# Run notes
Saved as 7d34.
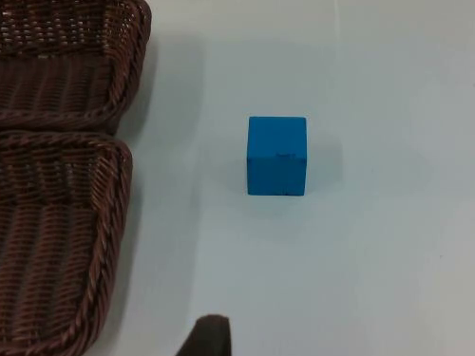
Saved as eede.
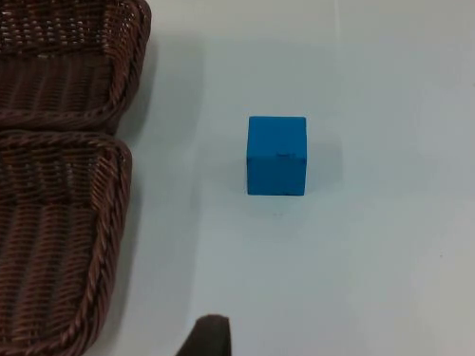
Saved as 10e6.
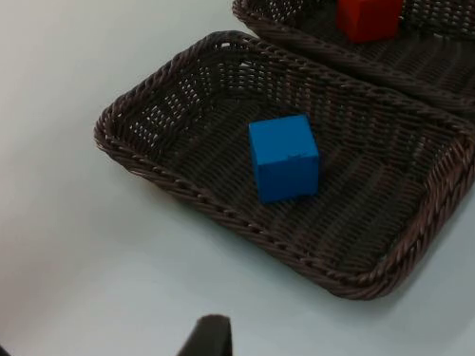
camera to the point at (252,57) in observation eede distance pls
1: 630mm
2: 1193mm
1
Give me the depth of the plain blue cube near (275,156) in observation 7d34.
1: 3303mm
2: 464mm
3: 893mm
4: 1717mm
2
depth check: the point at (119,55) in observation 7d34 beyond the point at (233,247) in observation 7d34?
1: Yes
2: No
1
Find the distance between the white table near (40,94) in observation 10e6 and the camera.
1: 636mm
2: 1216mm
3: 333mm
1
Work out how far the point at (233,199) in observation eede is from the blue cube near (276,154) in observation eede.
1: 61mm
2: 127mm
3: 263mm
1
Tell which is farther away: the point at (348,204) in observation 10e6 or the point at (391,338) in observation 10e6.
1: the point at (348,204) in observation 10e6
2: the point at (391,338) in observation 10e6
1
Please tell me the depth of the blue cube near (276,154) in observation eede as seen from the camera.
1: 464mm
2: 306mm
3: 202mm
1
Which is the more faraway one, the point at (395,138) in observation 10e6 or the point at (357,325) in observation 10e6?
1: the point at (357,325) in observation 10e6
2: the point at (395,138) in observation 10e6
2
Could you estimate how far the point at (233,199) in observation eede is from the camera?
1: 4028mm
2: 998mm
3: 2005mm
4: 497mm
4
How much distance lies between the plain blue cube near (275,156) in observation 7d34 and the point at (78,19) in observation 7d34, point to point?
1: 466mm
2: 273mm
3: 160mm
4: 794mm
2
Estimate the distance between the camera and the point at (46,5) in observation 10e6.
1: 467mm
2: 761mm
2
